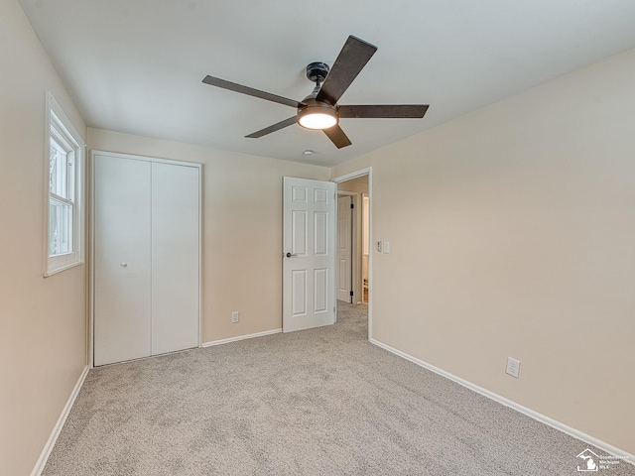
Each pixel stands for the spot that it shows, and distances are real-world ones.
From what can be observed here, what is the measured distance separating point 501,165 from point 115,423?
10.7 ft

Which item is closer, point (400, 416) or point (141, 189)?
point (400, 416)

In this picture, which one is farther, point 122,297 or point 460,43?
point 122,297

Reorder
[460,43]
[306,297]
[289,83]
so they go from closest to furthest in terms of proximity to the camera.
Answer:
1. [460,43]
2. [289,83]
3. [306,297]

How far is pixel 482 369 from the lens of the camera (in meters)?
2.40

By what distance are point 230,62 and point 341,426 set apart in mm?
2384

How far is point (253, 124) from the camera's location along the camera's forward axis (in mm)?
2742

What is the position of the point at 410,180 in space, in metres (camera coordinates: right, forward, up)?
(0.95, 3.09, 0.58)

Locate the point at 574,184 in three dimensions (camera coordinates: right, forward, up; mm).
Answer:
(1618, 1897, 334)

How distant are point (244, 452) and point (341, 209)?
456 cm

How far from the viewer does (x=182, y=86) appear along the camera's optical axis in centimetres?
209

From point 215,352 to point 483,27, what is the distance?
3.44 metres

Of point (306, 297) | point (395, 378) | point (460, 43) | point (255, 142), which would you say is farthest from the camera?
point (306, 297)

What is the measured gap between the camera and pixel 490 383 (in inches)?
92.2

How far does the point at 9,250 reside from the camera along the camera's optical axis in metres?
1.28

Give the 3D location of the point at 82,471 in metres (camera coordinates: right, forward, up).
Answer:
(-1.23, 1.58, -1.23)

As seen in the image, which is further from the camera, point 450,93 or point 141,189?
point 141,189

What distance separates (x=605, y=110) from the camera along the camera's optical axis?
1776mm

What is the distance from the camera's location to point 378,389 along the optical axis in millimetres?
2453

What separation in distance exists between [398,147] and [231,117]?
1.72 meters

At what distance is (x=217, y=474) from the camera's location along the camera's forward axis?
5.14 ft

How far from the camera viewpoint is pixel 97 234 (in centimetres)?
284

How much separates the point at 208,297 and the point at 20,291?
6.92ft
